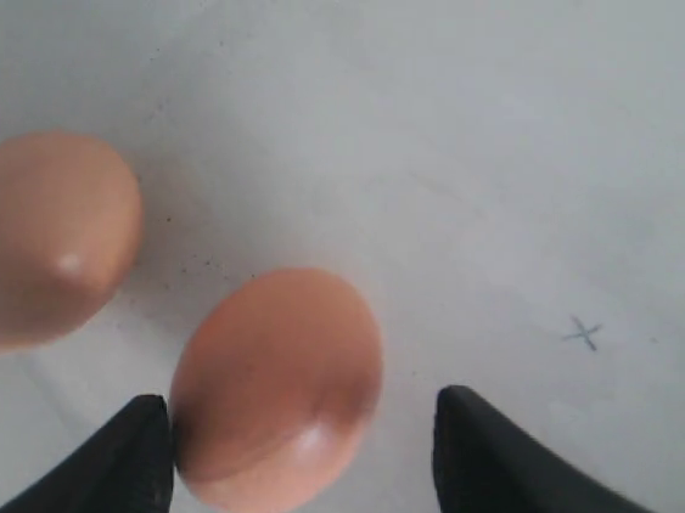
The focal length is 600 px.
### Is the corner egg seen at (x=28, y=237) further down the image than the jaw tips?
no

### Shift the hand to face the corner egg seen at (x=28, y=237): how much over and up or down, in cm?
left: 5.8 cm; up: 3.5 cm

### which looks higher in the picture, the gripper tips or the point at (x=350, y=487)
the gripper tips

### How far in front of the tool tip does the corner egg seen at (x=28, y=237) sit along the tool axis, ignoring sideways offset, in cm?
2.2 cm

